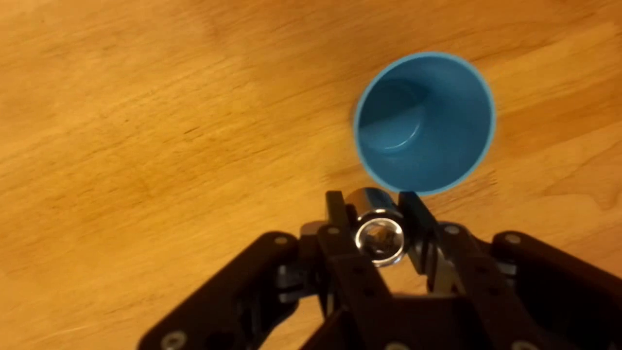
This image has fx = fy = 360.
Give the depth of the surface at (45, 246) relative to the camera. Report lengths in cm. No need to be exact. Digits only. 29
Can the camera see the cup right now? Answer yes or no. yes
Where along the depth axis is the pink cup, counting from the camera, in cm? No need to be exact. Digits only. no pink cup in view
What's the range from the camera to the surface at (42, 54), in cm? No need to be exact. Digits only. 25
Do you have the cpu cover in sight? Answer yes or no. no
